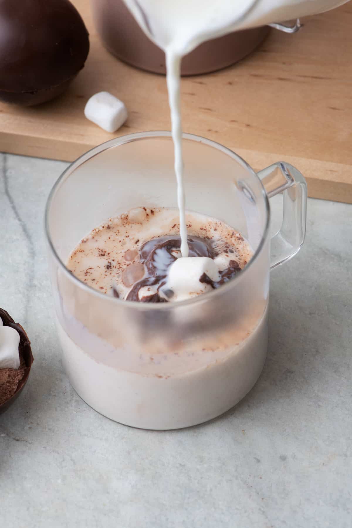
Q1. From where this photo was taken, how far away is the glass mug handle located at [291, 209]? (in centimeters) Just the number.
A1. 43.0

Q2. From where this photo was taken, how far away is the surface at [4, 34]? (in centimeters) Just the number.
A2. 50.4

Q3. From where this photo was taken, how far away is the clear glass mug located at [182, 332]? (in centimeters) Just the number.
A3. 38.6

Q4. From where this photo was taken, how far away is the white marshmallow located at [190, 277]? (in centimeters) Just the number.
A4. 40.6

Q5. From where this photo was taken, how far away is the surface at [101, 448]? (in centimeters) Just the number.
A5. 42.9

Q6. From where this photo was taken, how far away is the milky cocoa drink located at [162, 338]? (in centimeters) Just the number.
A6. 38.8

